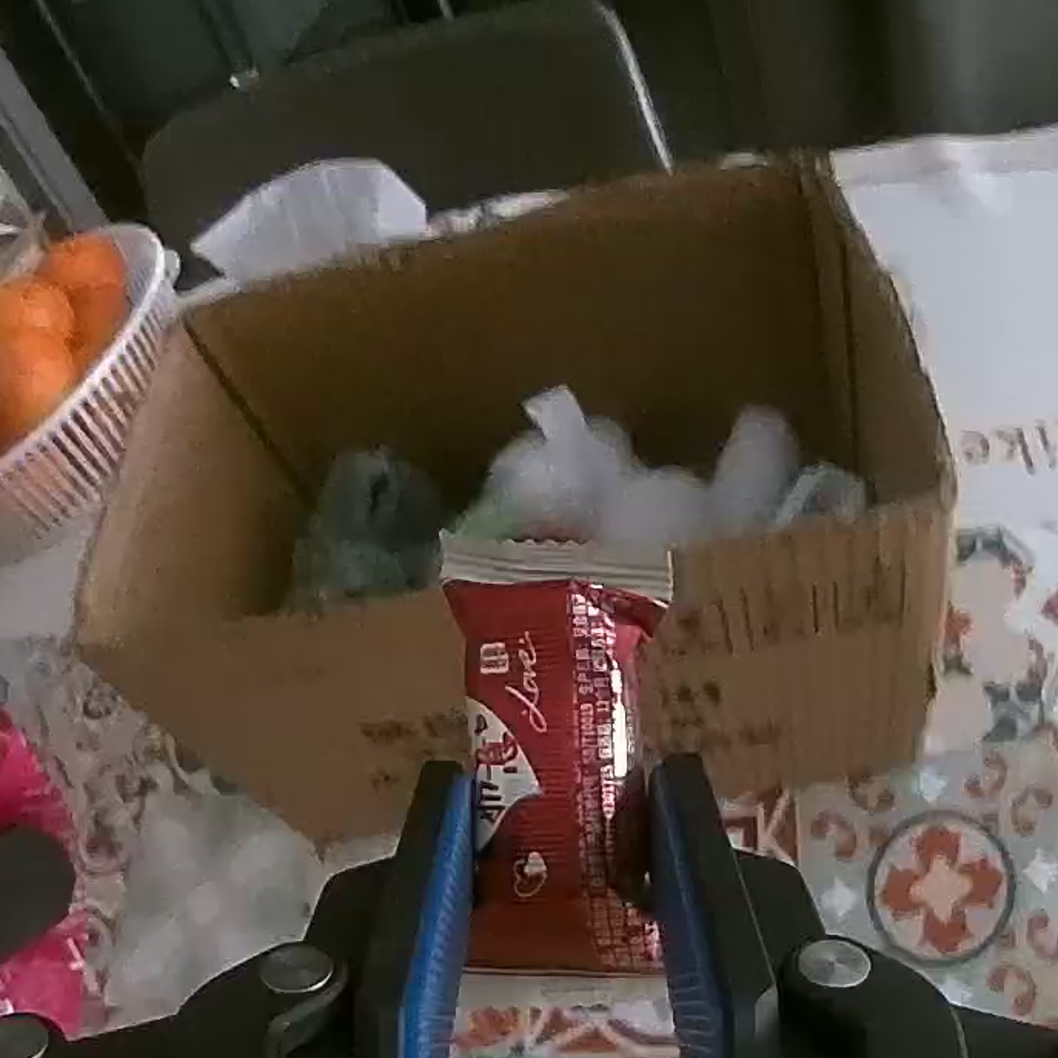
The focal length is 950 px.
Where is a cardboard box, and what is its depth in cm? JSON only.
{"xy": [675, 302], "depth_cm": 32.1}
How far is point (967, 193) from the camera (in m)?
0.48
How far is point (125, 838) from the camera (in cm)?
37.6
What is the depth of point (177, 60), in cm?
139.0
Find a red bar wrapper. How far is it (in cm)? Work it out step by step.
Location: (555, 622)
Opposite edges: (543, 969), (557, 544)
Span in the image = sqrt((557 - 543)**2 + (969 - 544)**2) = 425 px
True span ~ 5.6 cm
Depth = focal length * true span / span in the image = 950 * 5.6 / 425 = 12.5 cm
